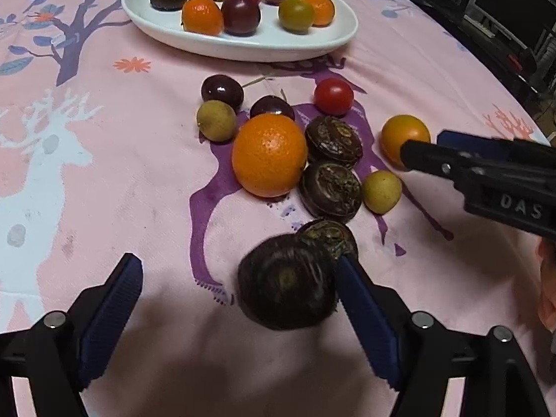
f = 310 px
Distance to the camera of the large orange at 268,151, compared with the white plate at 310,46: closer.
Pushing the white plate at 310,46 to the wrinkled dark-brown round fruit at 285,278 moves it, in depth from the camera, closer
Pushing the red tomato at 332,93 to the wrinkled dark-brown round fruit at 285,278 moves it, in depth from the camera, closer
